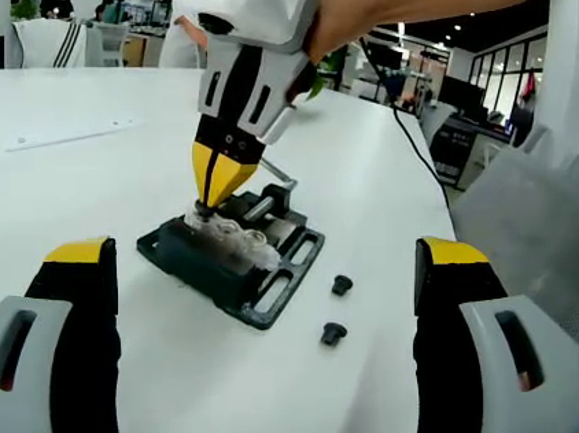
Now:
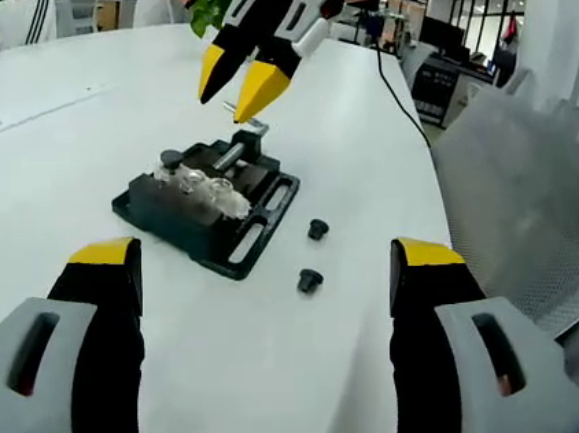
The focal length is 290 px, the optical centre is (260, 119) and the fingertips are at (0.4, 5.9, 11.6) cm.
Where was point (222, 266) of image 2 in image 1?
[248, 315]
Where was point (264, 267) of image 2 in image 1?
[288, 319]
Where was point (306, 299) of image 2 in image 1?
[329, 351]
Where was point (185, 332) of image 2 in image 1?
[208, 375]
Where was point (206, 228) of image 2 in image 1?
[239, 277]
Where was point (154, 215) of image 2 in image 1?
[182, 260]
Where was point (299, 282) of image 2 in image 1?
[323, 335]
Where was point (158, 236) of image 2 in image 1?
[183, 280]
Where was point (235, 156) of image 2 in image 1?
[265, 210]
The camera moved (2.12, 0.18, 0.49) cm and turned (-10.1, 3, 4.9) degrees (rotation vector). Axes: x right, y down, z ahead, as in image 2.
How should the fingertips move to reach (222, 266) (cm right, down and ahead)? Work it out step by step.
In image 1: (248, 315)
Lens distortion: too large to triangulate
Depth by eye: about 20.0 cm
Right of the camera: about -2.8 cm
Down from the camera: about 11.3 cm
From the fingertips = (right, down, depth) - fingertips = (-2.8, 11.3, 20.0) - (0.4, 5.9, 11.6) = (-3.2, 5.4, 8.4) cm
Between the fingers? no
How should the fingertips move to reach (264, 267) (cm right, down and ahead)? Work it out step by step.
In image 1: (288, 319)
Lens distortion: too large to triangulate
Depth by eye: about 21.8 cm
Right of the camera: about 0.3 cm
Down from the camera: about 12.3 cm
From the fingertips = (right, down, depth) - fingertips = (0.3, 12.3, 21.8) - (0.4, 5.9, 11.6) = (-0.1, 6.4, 10.2) cm
Between the fingers? no
